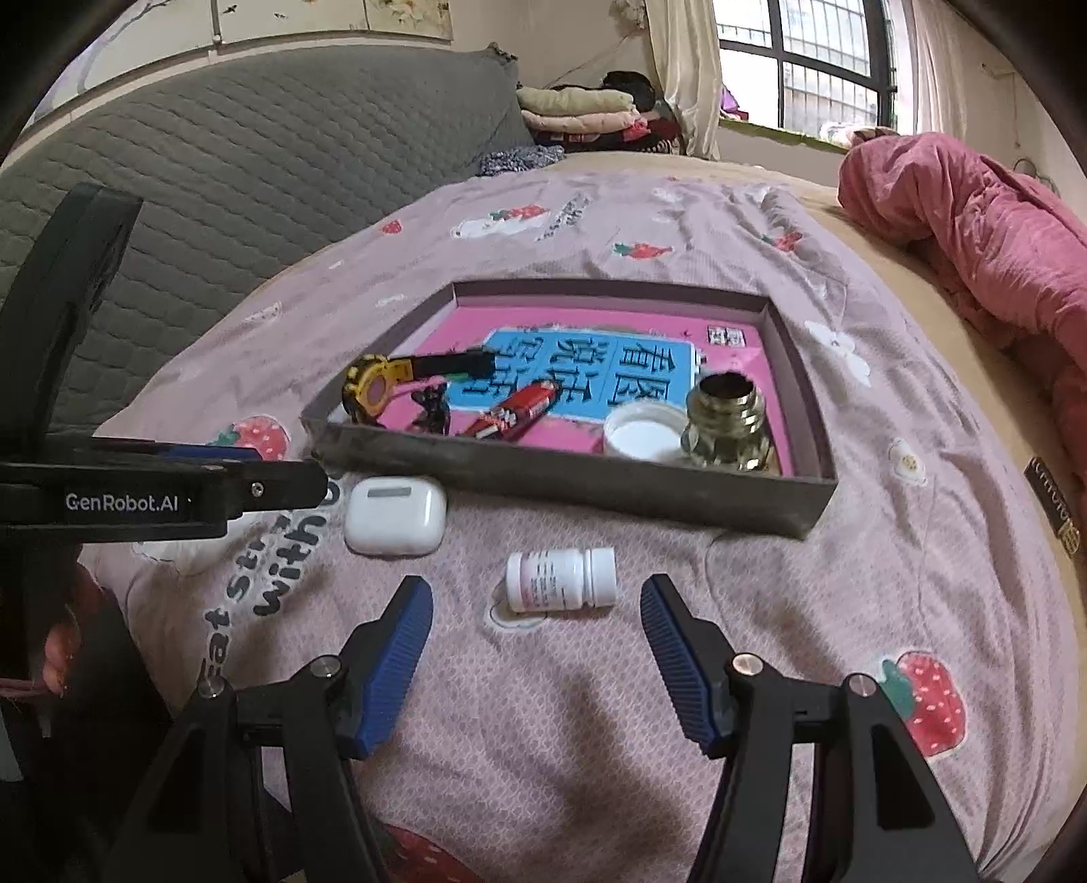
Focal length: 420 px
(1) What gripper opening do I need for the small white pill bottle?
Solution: 0.028 m
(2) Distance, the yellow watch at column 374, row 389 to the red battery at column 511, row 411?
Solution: 0.104 m
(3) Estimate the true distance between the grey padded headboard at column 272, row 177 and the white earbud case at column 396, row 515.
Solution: 0.813 m
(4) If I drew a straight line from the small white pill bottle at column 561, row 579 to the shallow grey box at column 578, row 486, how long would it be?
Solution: 0.048 m
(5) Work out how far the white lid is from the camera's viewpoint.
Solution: 0.222 m
